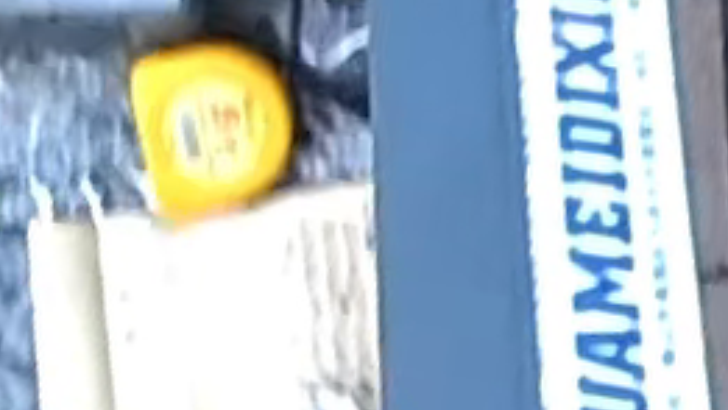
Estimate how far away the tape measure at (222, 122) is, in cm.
73.8
